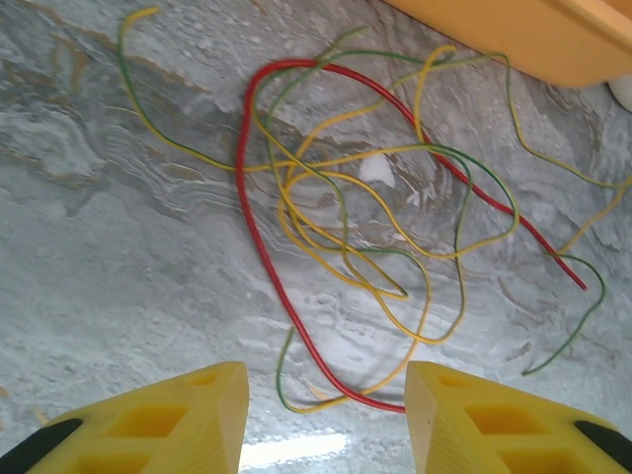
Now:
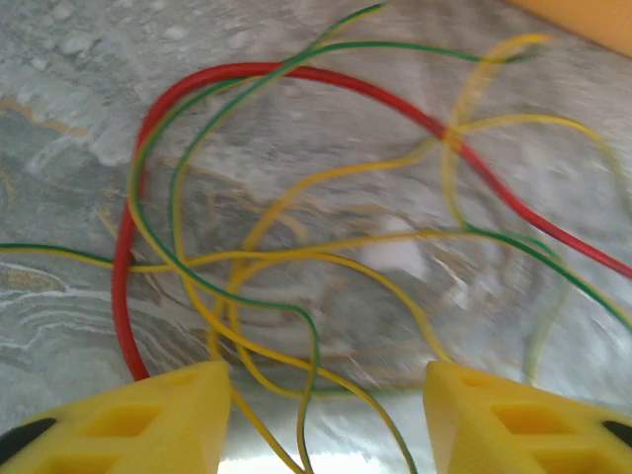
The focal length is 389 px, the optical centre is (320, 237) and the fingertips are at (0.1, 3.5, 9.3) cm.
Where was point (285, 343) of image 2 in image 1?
[320, 217]
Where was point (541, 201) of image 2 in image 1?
[458, 146]
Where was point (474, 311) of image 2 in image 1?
[423, 208]
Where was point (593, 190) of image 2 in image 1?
[487, 141]
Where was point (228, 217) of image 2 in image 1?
[287, 144]
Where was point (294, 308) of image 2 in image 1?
[324, 198]
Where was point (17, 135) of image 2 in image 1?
[178, 93]
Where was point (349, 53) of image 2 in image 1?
[348, 55]
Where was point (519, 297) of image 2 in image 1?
[447, 201]
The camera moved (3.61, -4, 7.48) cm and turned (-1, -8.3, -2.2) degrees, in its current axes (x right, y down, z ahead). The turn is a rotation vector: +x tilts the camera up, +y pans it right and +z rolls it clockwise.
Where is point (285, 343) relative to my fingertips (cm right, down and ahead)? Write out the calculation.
Same point in image 1: (320, 217)
Lens distortion: small
With the camera's turn undone = (320, 217) rotated by (1, 8.3, 2.2) degrees = (378, 211)
Disparity in y = 211 - 343 = -132 px
Pixels from centre = 211 - 237 = -26 px
Depth = (focal length * move down - pixels from centre * move ahead) / disparity = (389 * (-4) - (-26) * 7.48) / (-132) = (-1556 - (-194.48)) / (-132) = -1361.52 / (-132) = 10.3 cm
Right of the camera = (x - centre x) * depth / focal length = (285 - 320) * 10.3 / 389 = -0.9 cm
Down from the camera = (y - centre y) * depth / focal length = (343 - 237) * 10.3 / 389 = 2.8 cm
Offset = (right, down, depth) - fingertips = (-0.9, 2.8, 10.3) - (0.1, 3.5, 9.3) = (-1.0, -0.7, 1.0) cm
Would closing now pinch that exact spot? maybe
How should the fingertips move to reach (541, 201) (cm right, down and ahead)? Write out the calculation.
Same point in image 1: (458, 146)
Lens distortion: small
With the camera's turn undone = (458, 146) rotated by (1, 8.3, 2.2) degrees = (530, 139)
Disparity in y = 139 - 201 = -62 px
Pixels from centre = 139 - 237 = -98 px
Depth = (focal length * move down - pixels from centre * move ahead) / disparity = (389 * (-4) - (-98) * 7.48) / (-62) = (-1556 - (-733.04)) / (-62) = -822.96 / (-62) = 13.3 cm
Right of the camera = (x - centre x) * depth / focal length = (541 - 320) * 13.3 / 389 = 7.6 cm
Down from the camera = (y - centre y) * depth / focal length = (201 - 237) * 13.3 / 389 = -1.2 cm
Offset = (right, down, depth) - fingertips = (7.6, -1.2, 13.3) - (0.1, 3.5, 9.3) = (7.5, -4.7, 4.0) cm
Would closing now pinch that exact spot? no
